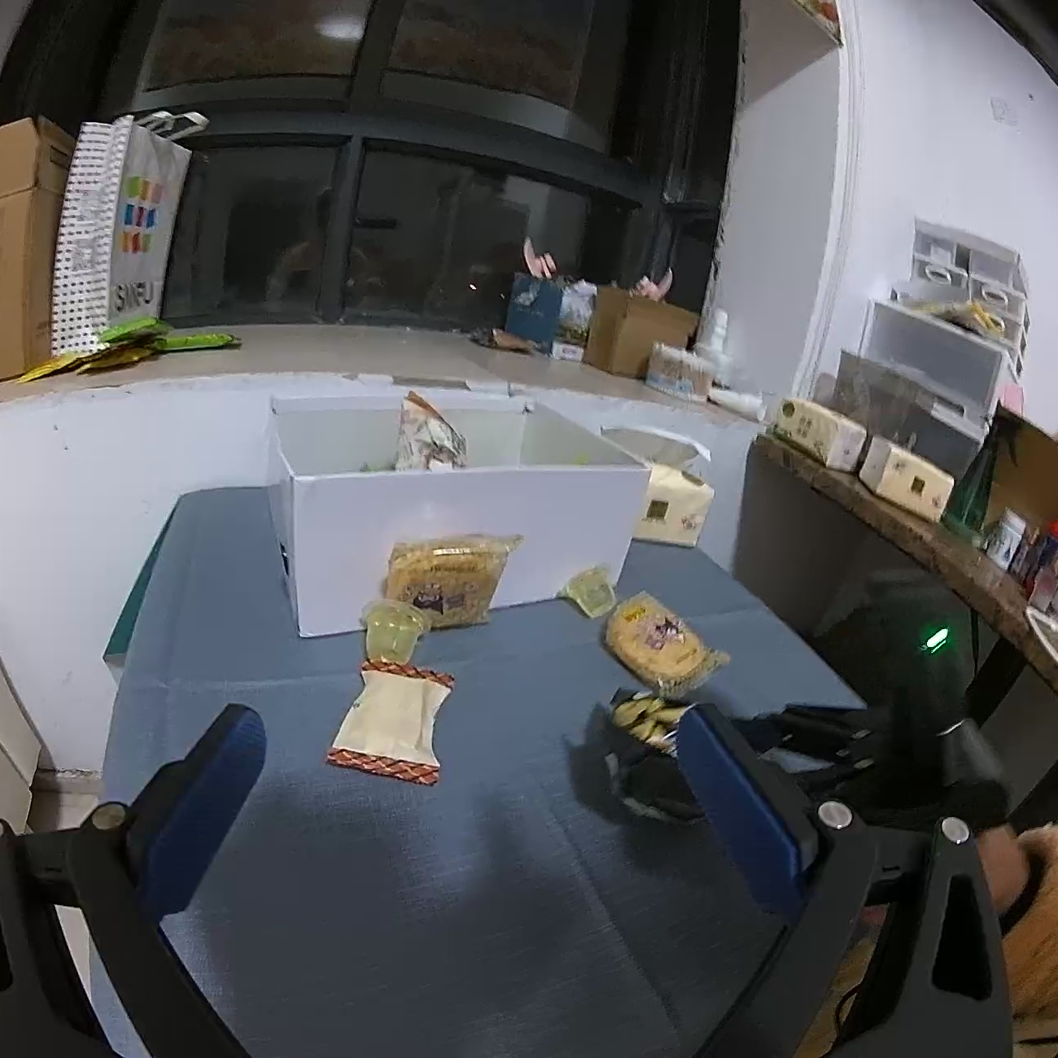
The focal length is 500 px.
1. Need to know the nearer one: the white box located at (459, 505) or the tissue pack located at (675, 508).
white box
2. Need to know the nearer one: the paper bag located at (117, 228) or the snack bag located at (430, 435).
snack bag
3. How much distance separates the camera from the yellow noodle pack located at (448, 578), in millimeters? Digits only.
328
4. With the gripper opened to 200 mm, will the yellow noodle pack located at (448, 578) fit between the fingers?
Yes
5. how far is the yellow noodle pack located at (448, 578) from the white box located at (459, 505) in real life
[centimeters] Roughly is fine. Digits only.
5
